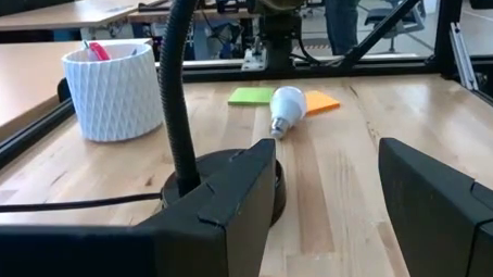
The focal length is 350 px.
> Hey, how wide's the bulb, in cm? Round it.
About 5 cm.
> I'm trying to tell which is farther from the camera, the green note or the bulb.
The green note.
